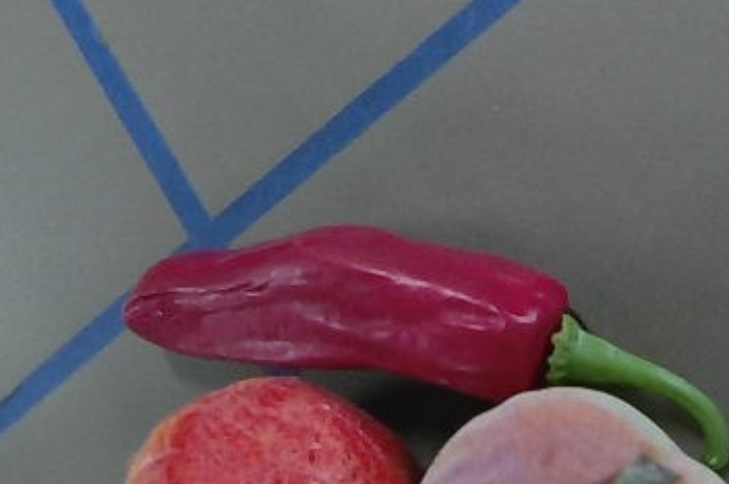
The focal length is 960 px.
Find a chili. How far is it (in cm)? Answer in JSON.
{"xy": [351, 309], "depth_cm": 24.5}
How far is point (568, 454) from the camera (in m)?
0.20
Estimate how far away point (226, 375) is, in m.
0.30
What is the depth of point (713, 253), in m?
0.25
